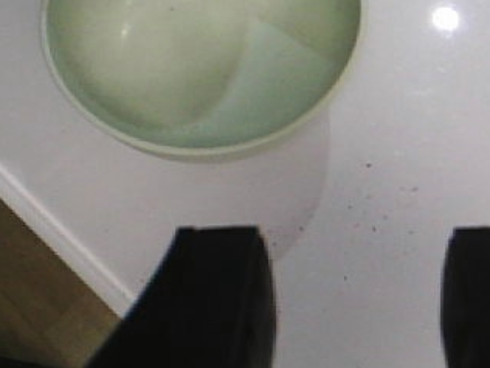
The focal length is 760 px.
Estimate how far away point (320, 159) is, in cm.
35.5
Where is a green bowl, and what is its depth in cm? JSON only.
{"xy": [205, 5], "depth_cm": 37.2}
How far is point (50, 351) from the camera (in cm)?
104.8
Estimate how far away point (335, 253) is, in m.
0.34
